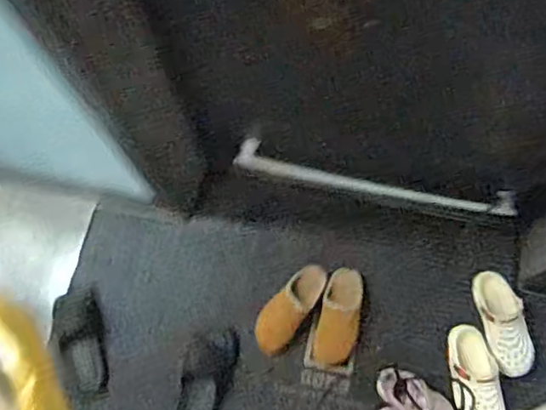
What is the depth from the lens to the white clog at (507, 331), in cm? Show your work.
Edges: (487, 271), (520, 377)
Actual span parallel to the image plane ~ 28.8 cm
Span in pixels = sqrt((520 - 487)**2 + (377 - 271)**2) = 111 px
Focal length ~ 580 px
Distance = focal length * actual span / span in pixels = 580 * 28.8 / 111 = 150.5 cm
